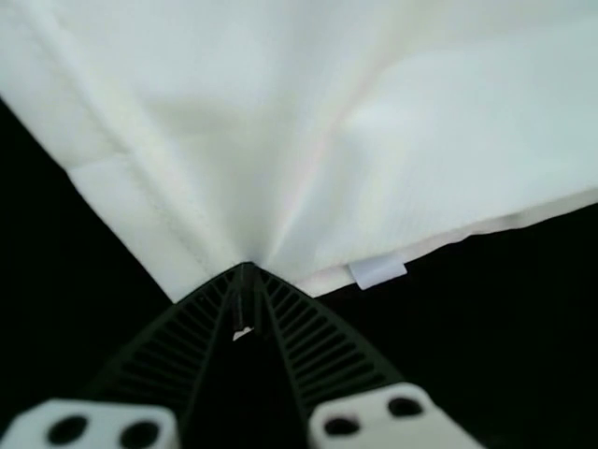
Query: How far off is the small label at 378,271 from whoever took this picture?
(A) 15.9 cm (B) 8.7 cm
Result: (A)
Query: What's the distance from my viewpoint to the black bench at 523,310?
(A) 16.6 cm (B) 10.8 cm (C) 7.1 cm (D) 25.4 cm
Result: (A)
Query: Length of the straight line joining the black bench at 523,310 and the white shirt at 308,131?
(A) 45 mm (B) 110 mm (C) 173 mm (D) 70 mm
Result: (B)
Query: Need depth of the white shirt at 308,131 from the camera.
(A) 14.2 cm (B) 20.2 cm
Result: (A)
